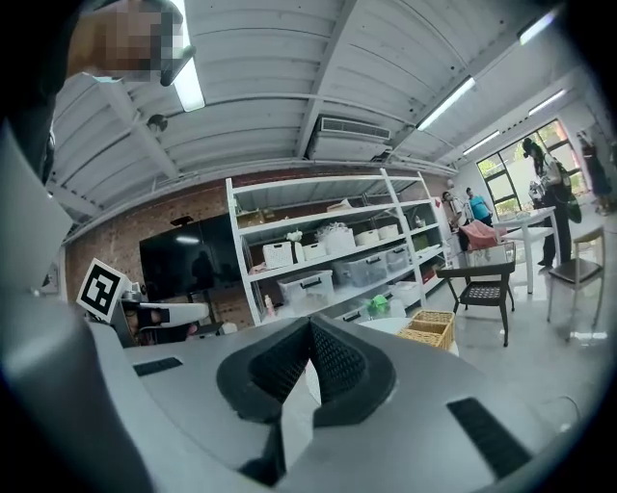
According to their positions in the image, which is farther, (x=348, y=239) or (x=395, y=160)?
(x=395, y=160)

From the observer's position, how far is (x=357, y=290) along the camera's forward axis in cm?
142.5

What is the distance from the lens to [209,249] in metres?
1.29

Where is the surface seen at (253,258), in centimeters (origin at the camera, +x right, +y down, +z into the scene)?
(-71.7, 15.2, 177.5)

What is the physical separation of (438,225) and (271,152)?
306.0cm

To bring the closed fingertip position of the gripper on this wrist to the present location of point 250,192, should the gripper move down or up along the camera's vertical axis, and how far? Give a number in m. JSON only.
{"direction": "up", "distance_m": 0.604}

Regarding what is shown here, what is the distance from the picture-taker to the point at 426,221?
2.19 meters

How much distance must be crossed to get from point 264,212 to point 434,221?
2.72 m

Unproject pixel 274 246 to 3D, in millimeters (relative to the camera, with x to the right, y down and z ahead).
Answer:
(-315, 4, 1274)

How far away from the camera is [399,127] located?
2001mm

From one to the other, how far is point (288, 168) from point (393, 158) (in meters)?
2.17

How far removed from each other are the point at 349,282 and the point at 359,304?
28.4cm

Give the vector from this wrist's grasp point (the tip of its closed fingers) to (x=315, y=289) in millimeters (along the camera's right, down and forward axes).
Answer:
(56, 295, 1047)

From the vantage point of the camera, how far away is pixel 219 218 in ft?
4.41

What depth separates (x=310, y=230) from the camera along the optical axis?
1.99 meters

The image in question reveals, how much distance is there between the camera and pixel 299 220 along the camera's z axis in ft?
4.51

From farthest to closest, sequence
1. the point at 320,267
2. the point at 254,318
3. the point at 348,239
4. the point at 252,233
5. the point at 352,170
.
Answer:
1. the point at 352,170
2. the point at 320,267
3. the point at 348,239
4. the point at 252,233
5. the point at 254,318

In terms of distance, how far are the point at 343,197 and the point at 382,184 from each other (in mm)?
648

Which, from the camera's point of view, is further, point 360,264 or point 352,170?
point 352,170

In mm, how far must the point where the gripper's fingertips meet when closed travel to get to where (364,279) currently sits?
1441

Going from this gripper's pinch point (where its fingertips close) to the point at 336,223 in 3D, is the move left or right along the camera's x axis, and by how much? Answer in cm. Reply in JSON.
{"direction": "right", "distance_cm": 30.1}

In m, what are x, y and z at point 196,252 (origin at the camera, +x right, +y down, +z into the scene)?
(-1.145, 0.063, 1.255)

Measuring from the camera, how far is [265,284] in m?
1.79

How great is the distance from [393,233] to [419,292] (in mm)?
815

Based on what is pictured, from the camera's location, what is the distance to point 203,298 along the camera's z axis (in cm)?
151.7

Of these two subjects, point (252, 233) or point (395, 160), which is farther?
point (395, 160)

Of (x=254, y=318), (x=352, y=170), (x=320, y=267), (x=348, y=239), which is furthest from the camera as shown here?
(x=352, y=170)
